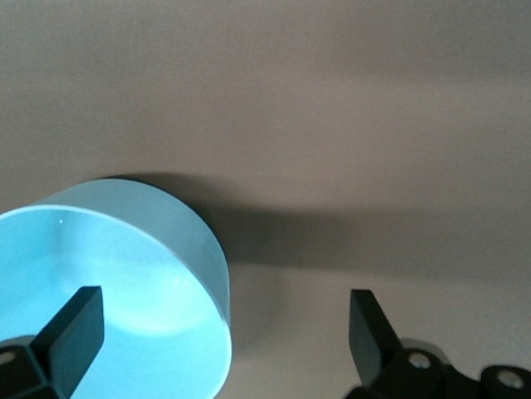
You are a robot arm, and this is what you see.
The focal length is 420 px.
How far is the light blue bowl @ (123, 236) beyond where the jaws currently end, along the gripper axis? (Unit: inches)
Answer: 1.8
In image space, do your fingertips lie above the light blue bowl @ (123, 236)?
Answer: no
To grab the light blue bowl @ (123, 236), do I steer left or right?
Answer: left
